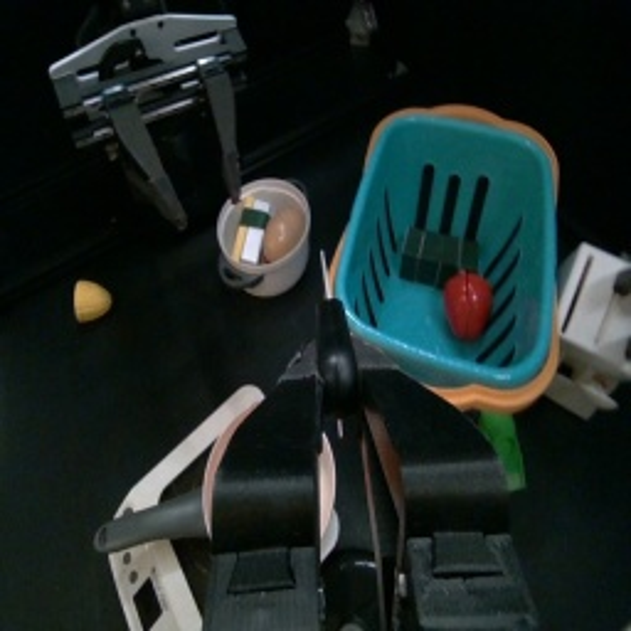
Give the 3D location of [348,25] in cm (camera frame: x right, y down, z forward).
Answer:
(6.2, -43.0, 76.6)

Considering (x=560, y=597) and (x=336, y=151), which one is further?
(x=336, y=151)

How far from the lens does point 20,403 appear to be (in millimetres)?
453

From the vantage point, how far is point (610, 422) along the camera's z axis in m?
0.394

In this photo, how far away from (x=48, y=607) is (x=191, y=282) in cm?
29.7

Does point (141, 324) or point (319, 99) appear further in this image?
point (319, 99)

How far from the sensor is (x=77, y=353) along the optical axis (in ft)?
1.574

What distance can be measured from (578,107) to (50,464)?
67.3 centimetres

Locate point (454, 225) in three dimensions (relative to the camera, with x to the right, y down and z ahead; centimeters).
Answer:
(17.3, -8.3, 48.6)

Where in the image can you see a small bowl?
[260, 230]

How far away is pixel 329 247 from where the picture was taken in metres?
0.528

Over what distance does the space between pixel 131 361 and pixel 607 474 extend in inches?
20.52

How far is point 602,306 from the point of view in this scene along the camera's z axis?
32.7 centimetres

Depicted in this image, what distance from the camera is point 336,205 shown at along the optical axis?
56.5cm

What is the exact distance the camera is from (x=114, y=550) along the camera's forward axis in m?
0.310

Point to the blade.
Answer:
[329, 282]

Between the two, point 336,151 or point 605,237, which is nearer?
point 605,237

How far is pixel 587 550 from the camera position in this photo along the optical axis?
0.343 metres

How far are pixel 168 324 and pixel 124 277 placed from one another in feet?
0.333
